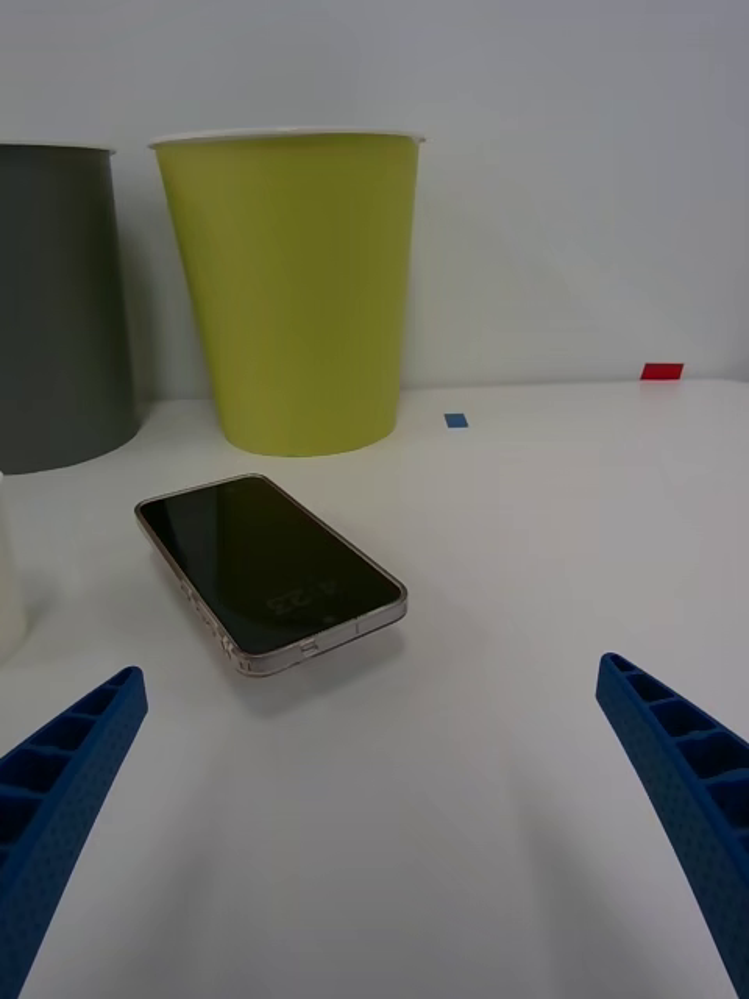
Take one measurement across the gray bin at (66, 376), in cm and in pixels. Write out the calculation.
Physical size ≈ 23.0 cm
Edges: (68, 147), (68, 464)
Size in pixels = 464 - 147 = 317 px
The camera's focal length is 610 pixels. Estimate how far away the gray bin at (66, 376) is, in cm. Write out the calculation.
Depth = focal length · physical size / size in pixels = 610 · 23.0 / 317 = 44.3 cm
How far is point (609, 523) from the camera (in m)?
0.392
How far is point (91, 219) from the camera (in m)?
0.448
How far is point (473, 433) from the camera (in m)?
0.540
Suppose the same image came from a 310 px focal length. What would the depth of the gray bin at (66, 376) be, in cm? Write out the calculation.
Depth = focal length · physical size / size in pixels = 310 · 23.0 / 317 = 22.5 cm
